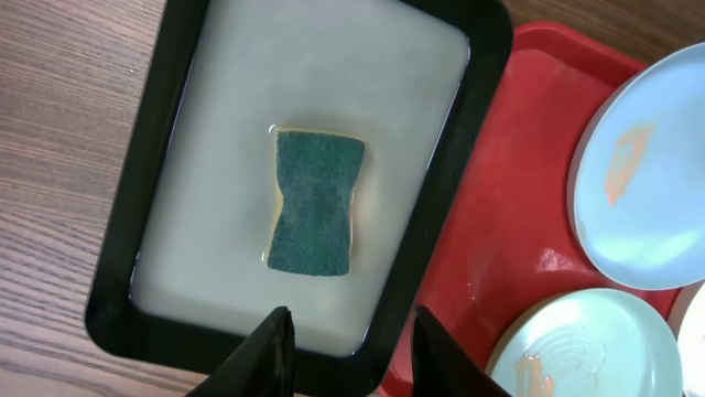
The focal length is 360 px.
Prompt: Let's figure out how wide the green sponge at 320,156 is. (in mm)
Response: 45 mm

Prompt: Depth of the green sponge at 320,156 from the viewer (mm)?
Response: 215 mm

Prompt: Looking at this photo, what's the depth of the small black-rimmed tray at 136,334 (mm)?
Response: 225 mm

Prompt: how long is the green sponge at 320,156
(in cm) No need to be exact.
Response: 9 cm

